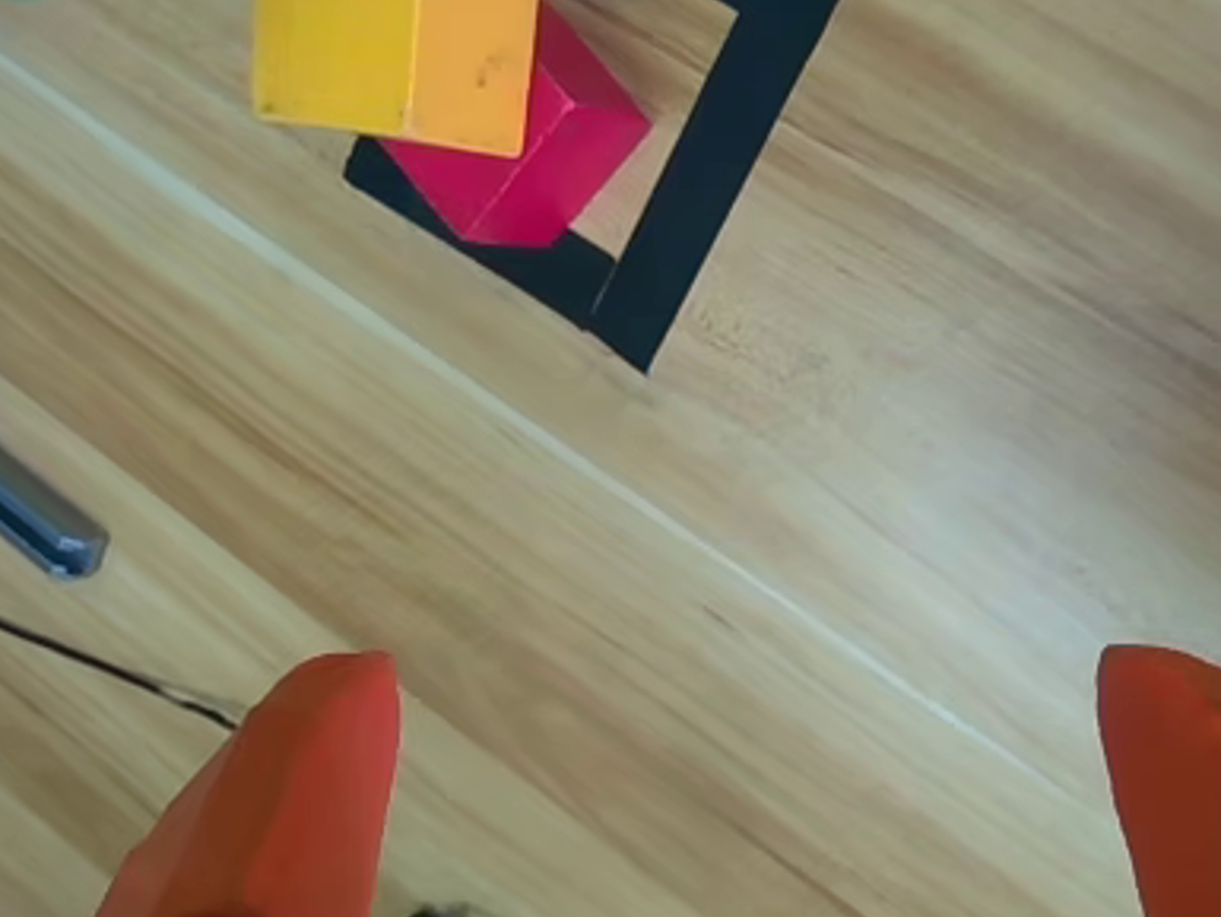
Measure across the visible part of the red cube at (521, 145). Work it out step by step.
Actual size ≈ 5.1 cm
Opposite edges: (442, 215), (606, 71)
Size in the image = √((606 - 442)² + (215 - 71)²) = 218 px
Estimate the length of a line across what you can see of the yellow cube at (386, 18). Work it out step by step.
Actual size ≈ 5.3 cm
Opposite edges: (257, 4), (534, 36)
Size in the image = √((534 - 257)² + (36 - 4)²) = 279 px
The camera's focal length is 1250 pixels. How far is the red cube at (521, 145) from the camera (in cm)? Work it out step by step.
Distance from the camera = focal length × actual size / size in the image = 1250 × 5.1 / 218 = 29.2 cm
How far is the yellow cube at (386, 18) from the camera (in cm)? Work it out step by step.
Distance from the camera = focal length × actual size / size in the image = 1250 × 5.3 / 279 = 23.7 cm
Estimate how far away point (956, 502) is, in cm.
28.7
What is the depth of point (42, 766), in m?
0.436
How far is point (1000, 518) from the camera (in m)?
0.284
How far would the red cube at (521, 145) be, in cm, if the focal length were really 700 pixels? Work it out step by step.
Distance from the camera = focal length × actual size / size in the image = 700 × 5.1 / 218 = 16.4 cm
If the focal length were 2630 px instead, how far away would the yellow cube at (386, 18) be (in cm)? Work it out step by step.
Distance from the camera = focal length × actual size / size in the image = 2630 × 5.3 / 279 = 50.0 cm
